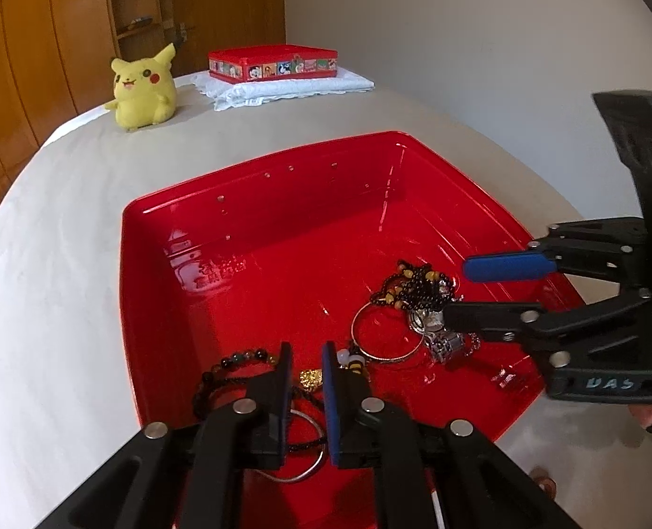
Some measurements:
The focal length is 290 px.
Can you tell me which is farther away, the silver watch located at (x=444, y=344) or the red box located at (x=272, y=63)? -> the red box
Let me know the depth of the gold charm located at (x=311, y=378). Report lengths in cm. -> 16.7 cm
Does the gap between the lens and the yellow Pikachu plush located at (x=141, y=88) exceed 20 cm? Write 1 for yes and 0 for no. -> 1
